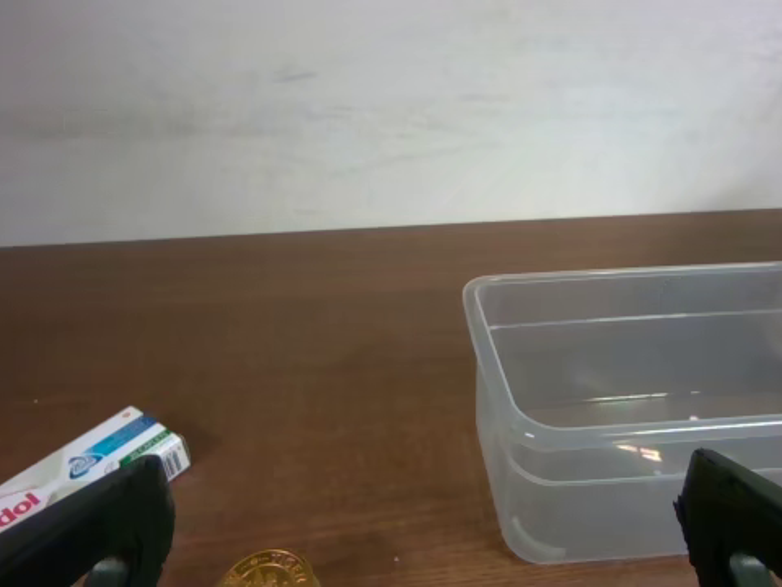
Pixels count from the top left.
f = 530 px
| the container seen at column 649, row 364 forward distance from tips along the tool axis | 0.22 m |
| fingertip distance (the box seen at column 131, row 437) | 0.27 m |
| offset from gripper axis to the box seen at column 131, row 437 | 0.17 m left and 0.13 m down |
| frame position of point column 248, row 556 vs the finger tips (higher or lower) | lower |
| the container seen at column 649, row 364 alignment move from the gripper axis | 0.14 m right and 0.12 m down |
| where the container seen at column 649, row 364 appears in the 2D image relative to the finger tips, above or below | above |
